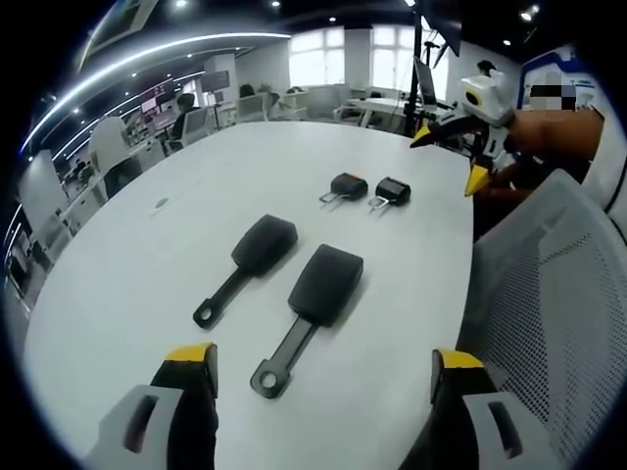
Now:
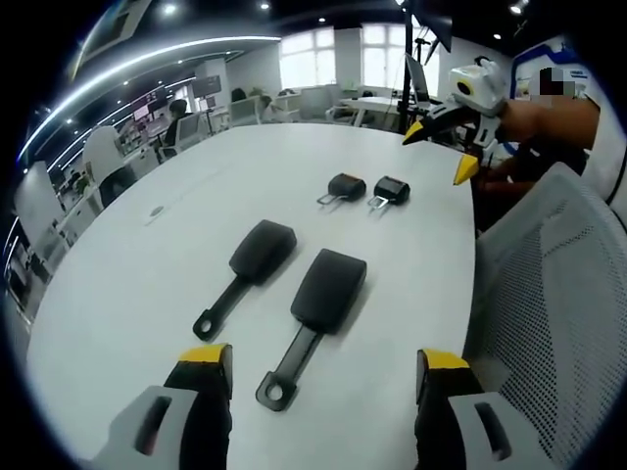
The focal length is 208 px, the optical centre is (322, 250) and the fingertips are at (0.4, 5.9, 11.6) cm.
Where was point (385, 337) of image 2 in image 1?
[380, 331]
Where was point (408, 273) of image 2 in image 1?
[404, 271]
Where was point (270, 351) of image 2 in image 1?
[266, 340]
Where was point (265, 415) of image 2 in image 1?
[257, 402]
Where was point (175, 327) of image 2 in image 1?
[176, 315]
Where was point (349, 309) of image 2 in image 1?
[344, 303]
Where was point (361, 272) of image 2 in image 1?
[357, 268]
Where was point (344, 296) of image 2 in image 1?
[340, 290]
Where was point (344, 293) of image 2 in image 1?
[340, 287]
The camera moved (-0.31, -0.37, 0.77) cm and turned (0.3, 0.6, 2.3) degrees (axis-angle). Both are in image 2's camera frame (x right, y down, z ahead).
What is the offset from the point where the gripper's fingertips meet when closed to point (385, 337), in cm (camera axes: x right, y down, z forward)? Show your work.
In image 1: (380, 331)
Lens distortion: small
With the camera's turn undone = (380, 331) rotated by (-0.3, -0.6, -2.3) degrees = (381, 330)
Shift in y = 330 - 337 = -7 px, too small to triangulate
Depth ≈ 16.8 cm
Right of the camera ≈ 5.7 cm
Down from the camera ≈ 7.8 cm
Offset = (right, down, depth) - fingertips = (5.7, 7.8, 16.8) - (0.4, 5.9, 11.6) = (5.3, 1.9, 5.2) cm
Would the fingertips close on that exact spot? no
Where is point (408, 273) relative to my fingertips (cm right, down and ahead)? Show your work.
In image 1: (404, 271)
Lens distortion: small
With the camera's turn undone = (404, 271) rotated by (-0.3, -0.6, -2.3) degrees = (402, 269)
Shift in x = 402 - 408 = -6 px, too small to triangulate
Depth ≈ 21.4 cm
Right of the camera ≈ 9.4 cm
Down from the camera ≈ 2.6 cm
Offset = (right, down, depth) - fingertips = (9.4, 2.6, 21.4) - (0.4, 5.9, 11.6) = (9.0, -3.3, 9.8) cm
Would the fingertips close on that exact spot? no
